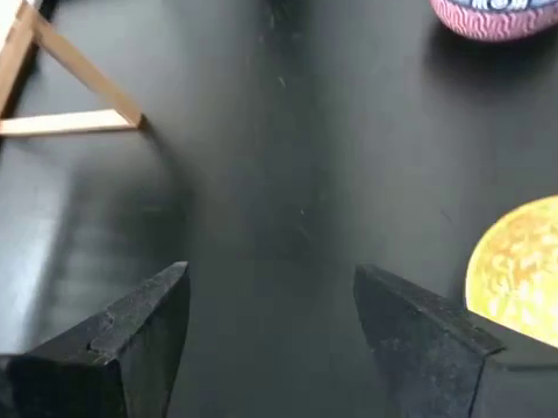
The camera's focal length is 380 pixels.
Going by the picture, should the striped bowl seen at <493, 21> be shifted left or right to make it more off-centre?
Right

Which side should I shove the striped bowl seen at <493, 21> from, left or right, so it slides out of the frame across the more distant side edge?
Right

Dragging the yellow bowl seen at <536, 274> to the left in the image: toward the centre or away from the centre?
Toward the centre

